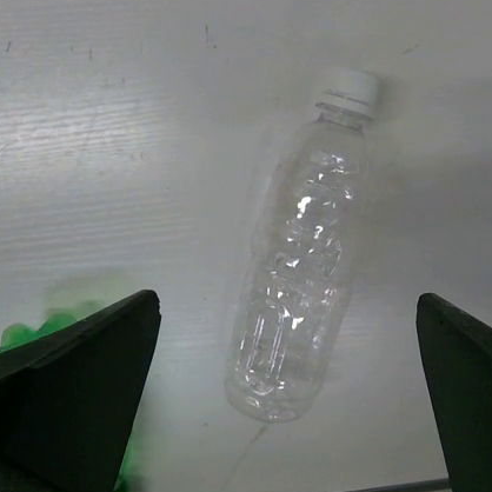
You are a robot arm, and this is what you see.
fingertip distance (the bottle near <299, 278>) - 16.2 cm.
